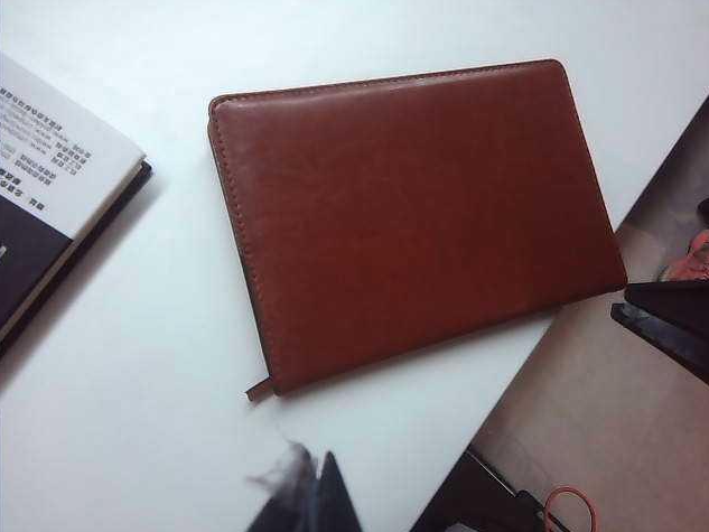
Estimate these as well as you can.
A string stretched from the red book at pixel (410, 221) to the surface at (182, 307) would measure 4.8 inches.
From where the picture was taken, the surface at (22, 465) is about 8.7 inches away.
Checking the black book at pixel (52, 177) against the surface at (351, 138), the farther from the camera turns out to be the surface at (351, 138).
